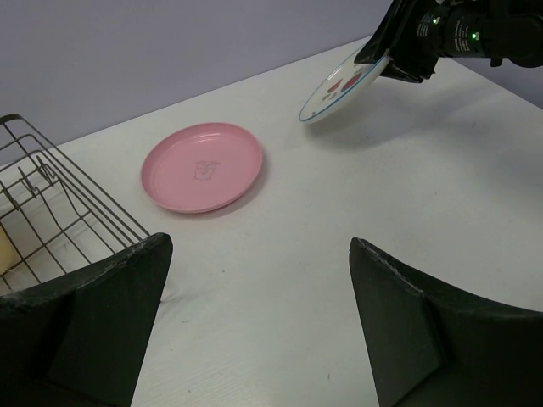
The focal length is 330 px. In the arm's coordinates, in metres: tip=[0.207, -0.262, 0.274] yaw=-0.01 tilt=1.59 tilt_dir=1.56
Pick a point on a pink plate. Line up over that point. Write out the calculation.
Pink plate: pixel (202, 167)
Where the gripper would land: (281, 382)
Offset right in the picture ≈ -0.127 m
Offset up in the picture ≈ 0.326 m
Picture right, in the arm's axes = (cos(yaw), sin(yaw)) = (cos(-0.01), sin(-0.01)) = (1.000, -0.010)
Picture up, in the arm's axes = (-sin(yaw), cos(yaw)) = (0.010, 1.000)
Move = offset right · picture right + offset up · picture up = -0.127 · (1.000, -0.010) + 0.326 · (0.010, 1.000) = (-0.124, 0.327) m
Goal = tip + move = (0.207, -0.262) + (-0.124, 0.327) = (0.083, 0.065) m
Distance to move = √((-0.124)² + 0.327²) = 0.350 m
Lined up before the move (within 0.02 m)? 0.350 ≥ 0.02, so no
